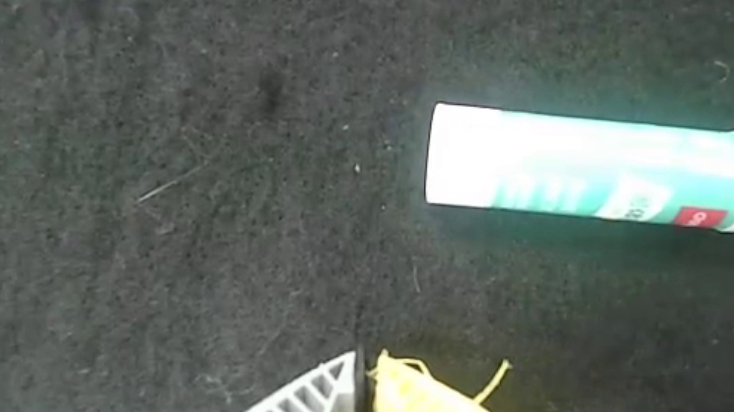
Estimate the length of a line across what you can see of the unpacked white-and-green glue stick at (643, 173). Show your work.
Actual size ≈ 1.7 cm
Endpoints: (639, 221), (648, 125)
Size in the image = sqrt((648 - 639)^2 + (221 - 125)^2) = 96 px
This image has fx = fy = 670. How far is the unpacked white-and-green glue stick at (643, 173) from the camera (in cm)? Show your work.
Distance = focal length * actual size / size in the image = 670 * 1.7 / 96 = 11.9 cm
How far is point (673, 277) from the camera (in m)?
0.134
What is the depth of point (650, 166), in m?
0.116
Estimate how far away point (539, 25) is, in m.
0.142
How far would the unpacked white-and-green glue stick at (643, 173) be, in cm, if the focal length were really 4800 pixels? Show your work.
Distance = focal length * actual size / size in the image = 4800 * 1.7 / 96 = 85.0 cm
